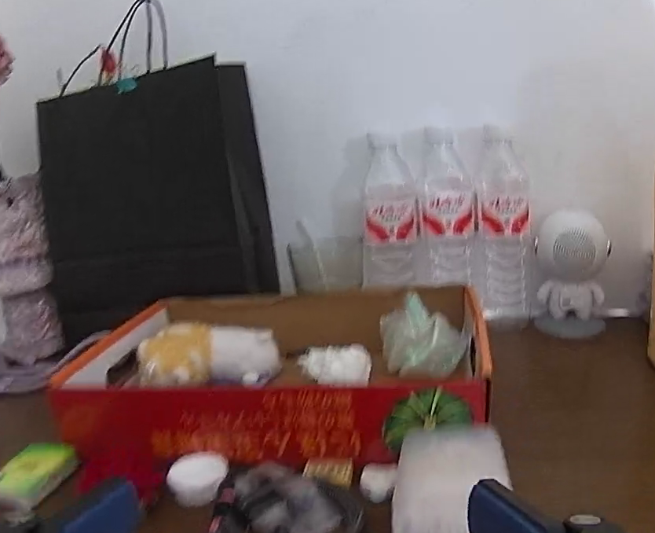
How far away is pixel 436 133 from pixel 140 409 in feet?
1.364

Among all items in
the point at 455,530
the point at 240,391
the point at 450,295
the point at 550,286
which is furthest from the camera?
the point at 550,286

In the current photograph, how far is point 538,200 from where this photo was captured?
25.04 inches

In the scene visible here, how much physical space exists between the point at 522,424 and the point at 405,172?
0.310 metres

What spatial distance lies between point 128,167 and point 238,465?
367mm

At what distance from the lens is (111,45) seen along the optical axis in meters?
0.627

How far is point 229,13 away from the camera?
0.652 m

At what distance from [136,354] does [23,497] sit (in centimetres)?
20.8

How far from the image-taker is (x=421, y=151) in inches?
24.85

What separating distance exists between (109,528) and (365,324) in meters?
0.477

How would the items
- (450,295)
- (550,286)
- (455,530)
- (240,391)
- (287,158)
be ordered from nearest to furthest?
(455,530), (240,391), (450,295), (550,286), (287,158)

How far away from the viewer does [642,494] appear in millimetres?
309

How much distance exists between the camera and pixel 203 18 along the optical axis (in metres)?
0.659

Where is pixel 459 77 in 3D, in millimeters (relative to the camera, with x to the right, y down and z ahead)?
(148, -215, 624)

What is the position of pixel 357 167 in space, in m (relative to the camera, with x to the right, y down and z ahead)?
(0.035, -0.114, 0.671)

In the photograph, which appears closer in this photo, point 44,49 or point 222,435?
point 222,435

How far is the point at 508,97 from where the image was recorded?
61.8cm

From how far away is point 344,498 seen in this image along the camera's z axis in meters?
0.329

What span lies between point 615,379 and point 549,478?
0.173 metres

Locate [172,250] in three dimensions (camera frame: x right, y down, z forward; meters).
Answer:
(-0.166, -0.019, 0.614)

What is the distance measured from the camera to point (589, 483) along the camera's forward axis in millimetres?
332

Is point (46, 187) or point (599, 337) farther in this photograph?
point (46, 187)

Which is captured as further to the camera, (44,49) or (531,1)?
(44,49)
